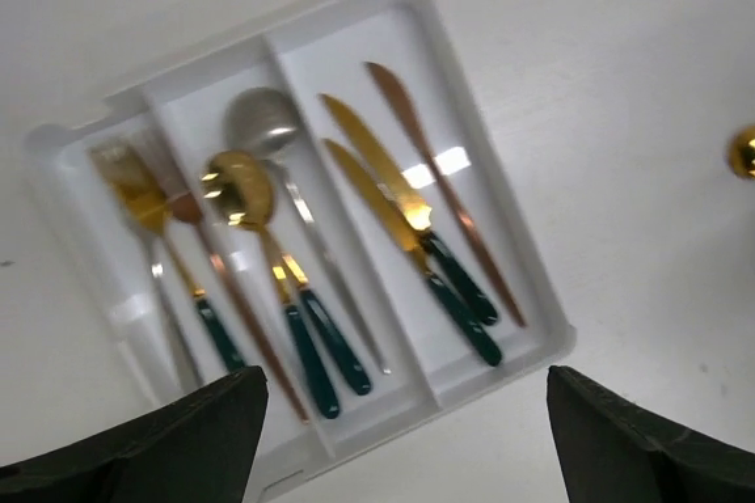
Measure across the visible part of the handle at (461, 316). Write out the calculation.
Physical size ≈ 8.2 cm
Endpoints: (427, 274), (499, 363)
Size in the image = √((499 − 427)² + (363 − 274)²) = 114 px
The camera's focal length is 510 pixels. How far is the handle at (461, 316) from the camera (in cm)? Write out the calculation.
Distance = focal length × physical size ÷ size in the image = 510 × 8.2 ÷ 114 = 36.7 cm
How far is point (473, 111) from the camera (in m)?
0.359
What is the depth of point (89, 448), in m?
0.087
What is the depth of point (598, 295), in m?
0.390
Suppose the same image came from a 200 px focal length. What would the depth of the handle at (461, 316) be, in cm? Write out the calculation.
Distance = focal length × physical size ÷ size in the image = 200 × 8.2 ÷ 114 = 14.4 cm
